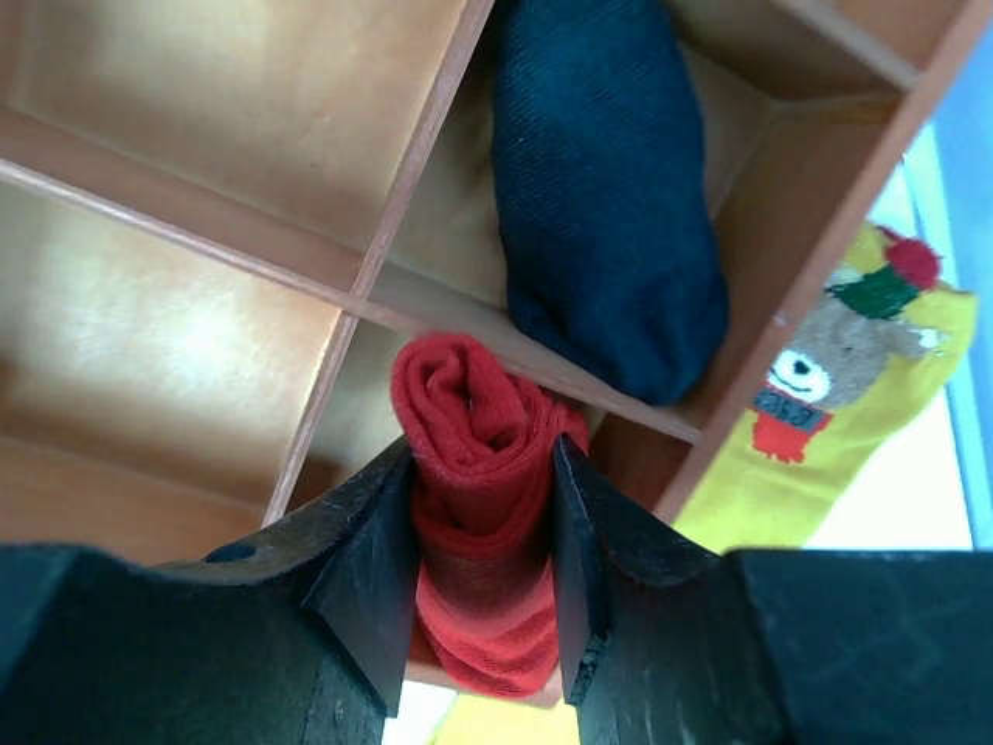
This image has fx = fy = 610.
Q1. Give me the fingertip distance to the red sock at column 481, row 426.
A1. 1.1in

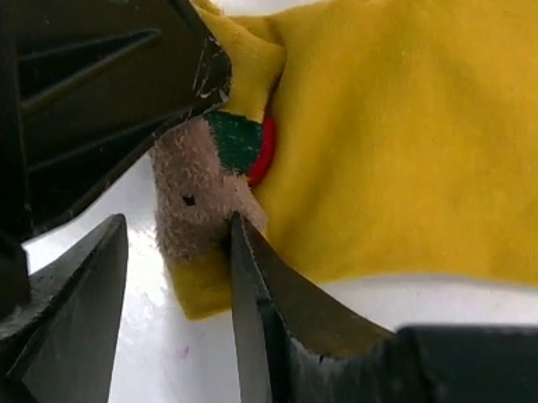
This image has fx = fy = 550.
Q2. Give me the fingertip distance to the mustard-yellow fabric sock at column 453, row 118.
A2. 3.0in

